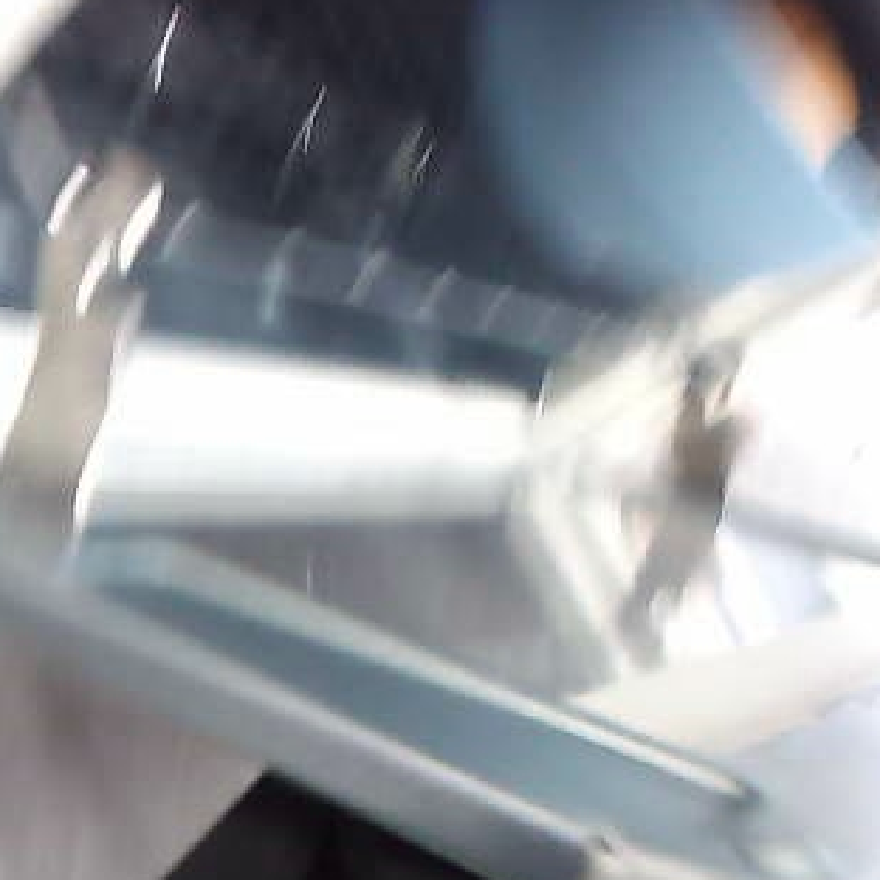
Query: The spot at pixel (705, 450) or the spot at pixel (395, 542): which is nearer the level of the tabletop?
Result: the spot at pixel (395, 542)
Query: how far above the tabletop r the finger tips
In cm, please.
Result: 12.7 centimetres
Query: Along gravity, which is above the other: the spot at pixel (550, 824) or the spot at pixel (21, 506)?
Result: the spot at pixel (550, 824)
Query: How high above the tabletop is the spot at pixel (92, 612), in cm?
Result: 11.7 centimetres
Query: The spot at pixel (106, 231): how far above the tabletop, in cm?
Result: 9.4 centimetres
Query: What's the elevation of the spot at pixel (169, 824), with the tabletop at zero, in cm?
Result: 0.0 centimetres
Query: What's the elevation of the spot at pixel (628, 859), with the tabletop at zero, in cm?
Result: 16.0 centimetres
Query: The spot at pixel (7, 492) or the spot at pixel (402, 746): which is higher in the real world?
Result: the spot at pixel (402, 746)
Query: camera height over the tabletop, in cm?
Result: 20.3 centimetres
